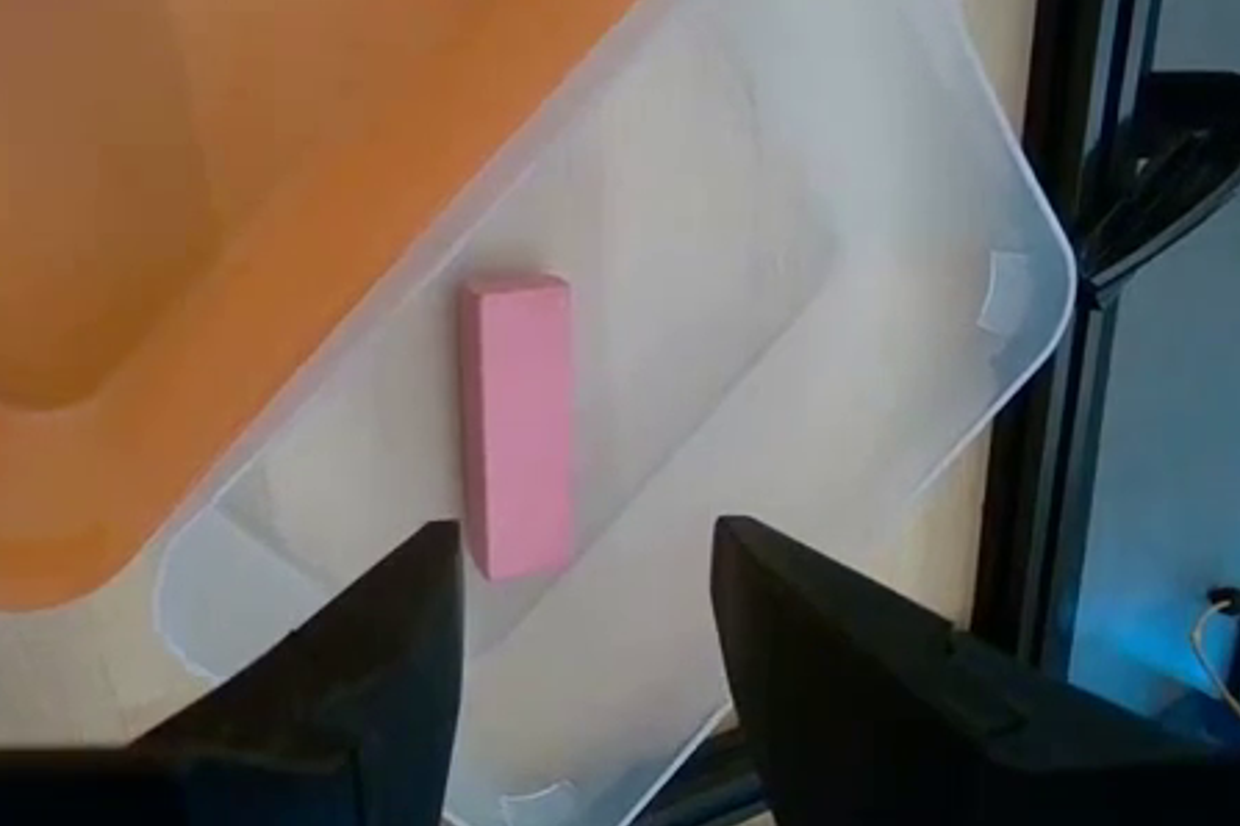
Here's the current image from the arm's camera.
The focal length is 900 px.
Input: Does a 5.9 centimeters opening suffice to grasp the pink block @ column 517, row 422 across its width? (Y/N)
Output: Y
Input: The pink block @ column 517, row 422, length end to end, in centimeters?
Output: 7.8
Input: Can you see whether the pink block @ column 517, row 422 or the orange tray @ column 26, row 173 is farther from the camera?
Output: pink block
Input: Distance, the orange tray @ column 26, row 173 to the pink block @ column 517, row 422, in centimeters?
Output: 11.9
